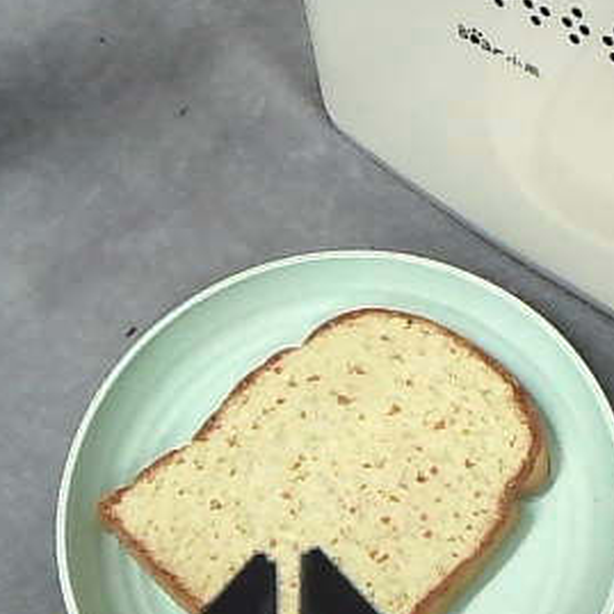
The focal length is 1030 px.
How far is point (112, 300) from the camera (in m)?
0.447
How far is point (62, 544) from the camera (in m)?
0.365
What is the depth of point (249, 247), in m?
0.450
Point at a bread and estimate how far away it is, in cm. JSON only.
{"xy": [384, 446], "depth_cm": 36.7}
